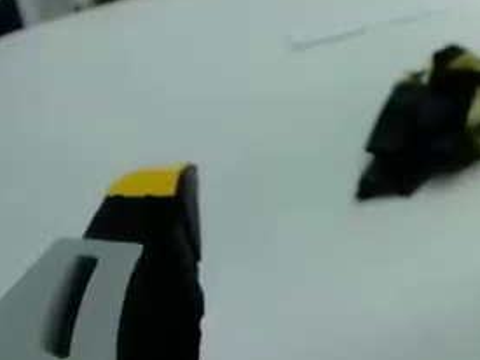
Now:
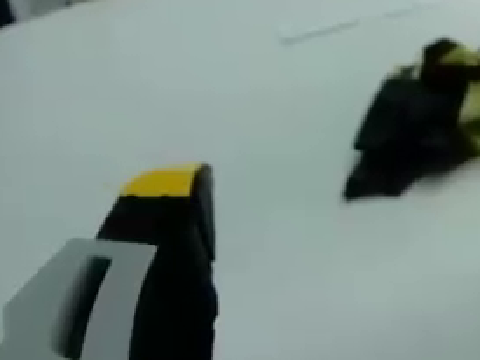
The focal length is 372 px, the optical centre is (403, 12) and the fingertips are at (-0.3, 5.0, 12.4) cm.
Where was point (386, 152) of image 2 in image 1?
[397, 155]
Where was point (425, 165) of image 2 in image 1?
[433, 166]
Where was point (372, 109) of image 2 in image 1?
[383, 113]
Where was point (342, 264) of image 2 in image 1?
[353, 262]
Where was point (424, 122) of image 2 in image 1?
[433, 126]
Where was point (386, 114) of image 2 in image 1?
[396, 118]
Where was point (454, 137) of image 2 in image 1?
[462, 140]
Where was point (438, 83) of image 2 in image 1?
[447, 87]
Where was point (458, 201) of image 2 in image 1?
[467, 202]
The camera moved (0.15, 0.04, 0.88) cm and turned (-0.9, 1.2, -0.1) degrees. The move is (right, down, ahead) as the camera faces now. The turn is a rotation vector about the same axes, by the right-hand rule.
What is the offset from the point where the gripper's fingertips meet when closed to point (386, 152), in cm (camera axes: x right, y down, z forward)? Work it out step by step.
Same point in image 1: (397, 155)
Lens distortion: small
Without the rotation = (397, 155) rotated by (0.9, -1.2, 0.1) degrees = (389, 148)
Disparity in y = 148 - 152 = -4 px, too small to triangulate
Depth by eye ~ 32.3 cm
Right of the camera ~ -1.6 cm
Down from the camera ~ 12.8 cm
From the fingertips = (right, down, depth) - fingertips = (-1.6, 12.8, 32.3) - (-0.3, 5.0, 12.4) = (-1.3, 7.8, 19.9) cm
Between the fingers? no
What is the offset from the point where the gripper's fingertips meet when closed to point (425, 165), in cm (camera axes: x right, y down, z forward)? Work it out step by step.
Same point in image 1: (433, 166)
Lens distortion: too large to triangulate
Depth by eye ~ 32.7 cm
Right of the camera ~ 2.0 cm
Down from the camera ~ 14.2 cm
From the fingertips = (right, down, depth) - fingertips = (2.0, 14.2, 32.7) - (-0.3, 5.0, 12.4) = (2.3, 9.2, 20.3) cm
Between the fingers? no
